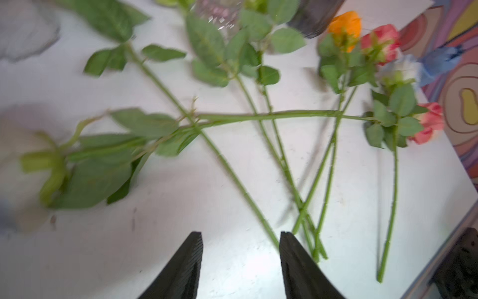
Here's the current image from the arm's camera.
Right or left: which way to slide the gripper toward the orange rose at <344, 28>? right
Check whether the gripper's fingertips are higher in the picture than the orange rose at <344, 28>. no
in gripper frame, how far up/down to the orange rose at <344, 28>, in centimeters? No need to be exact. 13 up
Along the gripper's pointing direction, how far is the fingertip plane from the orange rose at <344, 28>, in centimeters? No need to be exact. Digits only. 32
